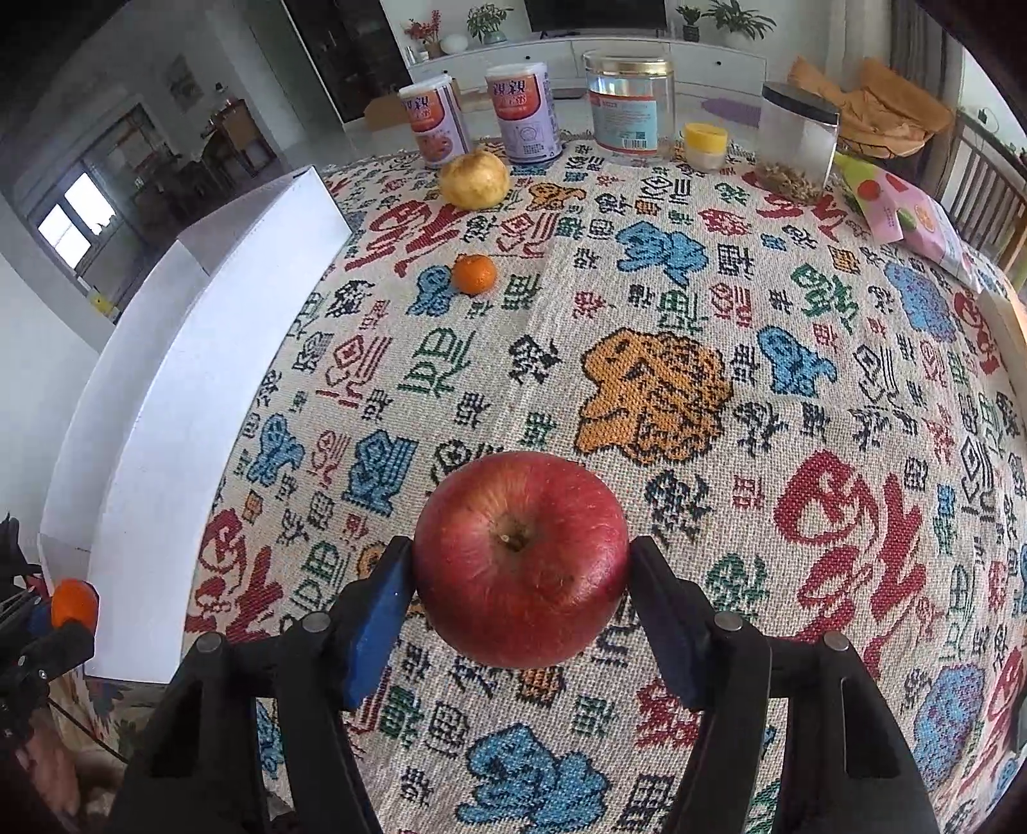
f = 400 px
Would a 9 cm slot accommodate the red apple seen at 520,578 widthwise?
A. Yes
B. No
A
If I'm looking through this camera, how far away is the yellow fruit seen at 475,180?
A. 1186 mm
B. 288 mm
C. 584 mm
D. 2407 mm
B
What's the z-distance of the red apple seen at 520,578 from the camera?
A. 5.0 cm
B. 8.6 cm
B
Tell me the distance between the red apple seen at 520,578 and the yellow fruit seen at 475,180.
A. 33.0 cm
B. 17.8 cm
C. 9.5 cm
A
